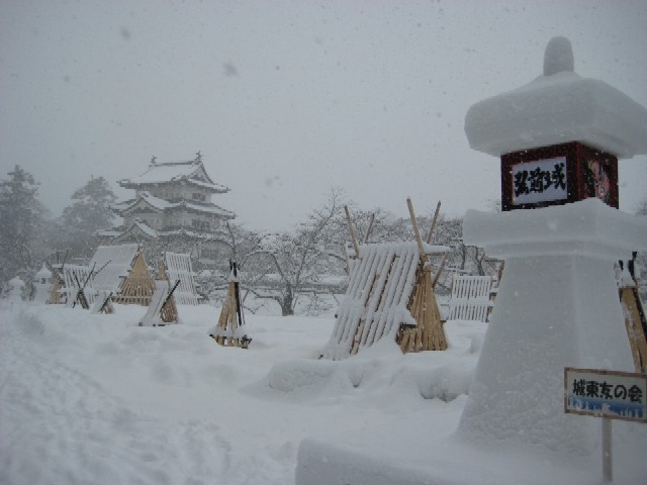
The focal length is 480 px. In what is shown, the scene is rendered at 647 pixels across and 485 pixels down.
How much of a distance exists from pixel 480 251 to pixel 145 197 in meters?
25.1

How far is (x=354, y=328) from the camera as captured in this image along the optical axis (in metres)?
7.64

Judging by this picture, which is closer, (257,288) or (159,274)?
(159,274)

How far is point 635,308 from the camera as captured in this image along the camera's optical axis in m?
4.68

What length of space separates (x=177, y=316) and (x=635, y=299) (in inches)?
432

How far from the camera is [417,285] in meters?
7.66

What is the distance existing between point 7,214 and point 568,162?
46.5m

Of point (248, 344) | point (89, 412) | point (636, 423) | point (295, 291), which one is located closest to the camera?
point (636, 423)

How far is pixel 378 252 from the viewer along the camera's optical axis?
830cm

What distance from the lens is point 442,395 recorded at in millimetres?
5227

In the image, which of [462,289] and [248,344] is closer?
[248,344]

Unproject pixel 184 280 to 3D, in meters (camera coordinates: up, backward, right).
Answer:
(-1.55, -19.66, -5.68)

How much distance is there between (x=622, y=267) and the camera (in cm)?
483

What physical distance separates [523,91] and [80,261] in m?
39.2

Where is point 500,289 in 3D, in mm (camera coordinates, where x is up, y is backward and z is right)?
(-266, -2717, 1002)

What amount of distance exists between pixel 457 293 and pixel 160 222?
27291 mm

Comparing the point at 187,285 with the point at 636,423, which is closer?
the point at 636,423

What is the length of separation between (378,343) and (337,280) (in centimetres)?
2548

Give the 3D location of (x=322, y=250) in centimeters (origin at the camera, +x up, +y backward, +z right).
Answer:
(-41, -2584, -3)

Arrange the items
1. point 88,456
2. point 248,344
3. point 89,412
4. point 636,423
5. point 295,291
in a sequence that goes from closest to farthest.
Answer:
point 636,423, point 88,456, point 89,412, point 248,344, point 295,291

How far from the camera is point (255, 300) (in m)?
30.6

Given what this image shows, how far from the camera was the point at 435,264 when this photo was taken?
2803 cm

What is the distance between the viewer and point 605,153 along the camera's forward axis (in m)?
2.81
